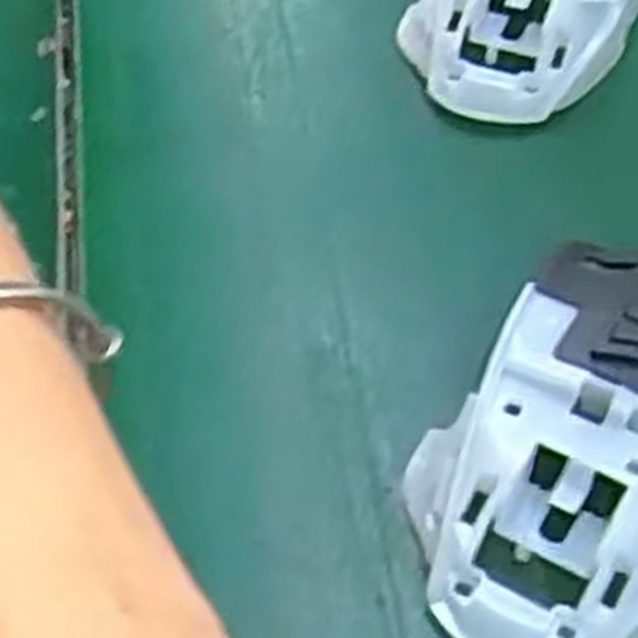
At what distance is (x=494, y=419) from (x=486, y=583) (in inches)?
1.41

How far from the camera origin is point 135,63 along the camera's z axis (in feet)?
1.33

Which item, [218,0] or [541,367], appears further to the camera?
[218,0]

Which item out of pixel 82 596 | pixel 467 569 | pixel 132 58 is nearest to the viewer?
pixel 82 596

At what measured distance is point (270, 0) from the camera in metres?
0.41

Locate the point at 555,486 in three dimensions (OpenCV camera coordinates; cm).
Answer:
(5.1, 3.6, 26.9)

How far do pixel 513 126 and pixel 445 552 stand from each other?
14.8 centimetres

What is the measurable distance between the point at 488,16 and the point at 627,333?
139 millimetres

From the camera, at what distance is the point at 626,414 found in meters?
0.27

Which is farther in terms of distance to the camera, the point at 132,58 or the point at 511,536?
the point at 132,58

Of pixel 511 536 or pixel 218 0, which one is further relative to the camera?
pixel 218 0

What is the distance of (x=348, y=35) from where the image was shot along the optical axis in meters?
0.40

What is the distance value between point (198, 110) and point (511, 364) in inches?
6.17

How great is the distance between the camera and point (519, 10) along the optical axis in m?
0.37

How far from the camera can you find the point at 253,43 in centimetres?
39.3

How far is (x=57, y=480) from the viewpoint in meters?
0.19

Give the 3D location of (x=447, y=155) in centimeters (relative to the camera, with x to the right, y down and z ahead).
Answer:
(3.9, -5.0, 37.6)

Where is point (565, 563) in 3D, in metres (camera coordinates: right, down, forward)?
(0.054, 0.054, 0.272)

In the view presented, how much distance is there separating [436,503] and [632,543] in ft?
0.14

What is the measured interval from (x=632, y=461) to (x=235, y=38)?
0.660 feet

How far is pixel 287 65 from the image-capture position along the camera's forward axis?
1.292 feet

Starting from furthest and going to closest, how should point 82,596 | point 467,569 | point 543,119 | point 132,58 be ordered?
point 132,58
point 543,119
point 467,569
point 82,596

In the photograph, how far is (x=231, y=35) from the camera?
39.5 centimetres
